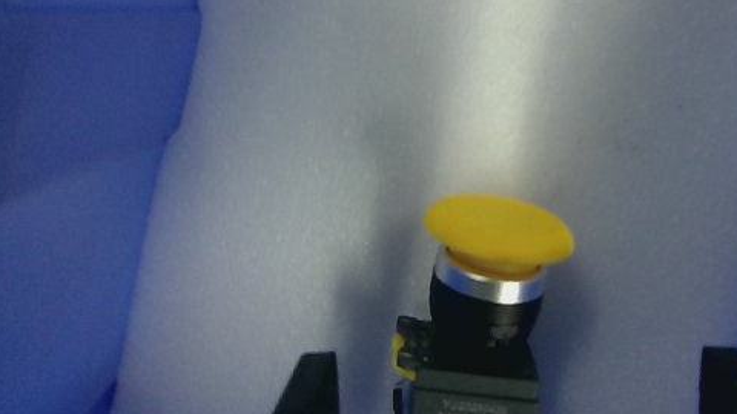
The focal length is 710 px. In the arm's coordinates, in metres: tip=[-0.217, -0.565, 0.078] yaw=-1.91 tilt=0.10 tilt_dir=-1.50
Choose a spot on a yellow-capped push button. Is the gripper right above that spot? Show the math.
Yellow-capped push button: at (492, 319)
Going straight down, the gripper lands at: (503, 342)
Error right in the image ~ -0.002 m
Error up in the image ~ 0.007 m
Image right, in the arm's axes = (cos(yaw), sin(yaw)) = (cos(-1.91), sin(-1.91)) = (-0.333, -0.943)
Image up, in the arm's axes = (-sin(yaw), cos(yaw)) = (0.943, -0.333)
Move = error right * image right + error up * image up = -0.002 * (-0.333, -0.943) + 0.007 * (0.943, -0.333) = (0.007, 0.000) m
Goal = tip + move = (-0.217, -0.565) + (0.007, 0.000) = (-0.210, -0.565) m
Length of the move = sqrt(0.007**2 + 0.000**2) = 0.007 m
Lined up (within 0.02 m)? 0.007 < 0.02, so yes
